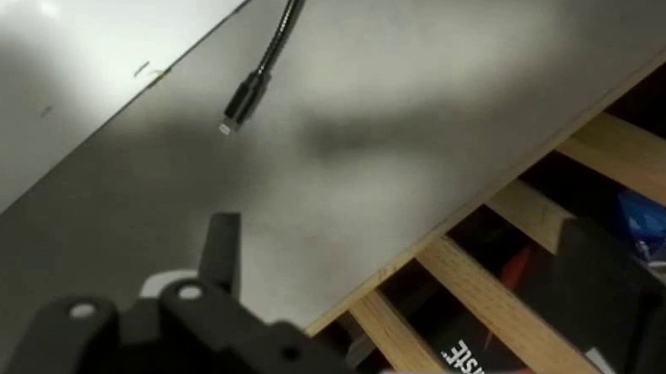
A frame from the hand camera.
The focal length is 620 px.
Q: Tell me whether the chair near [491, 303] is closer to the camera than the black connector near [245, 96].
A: no
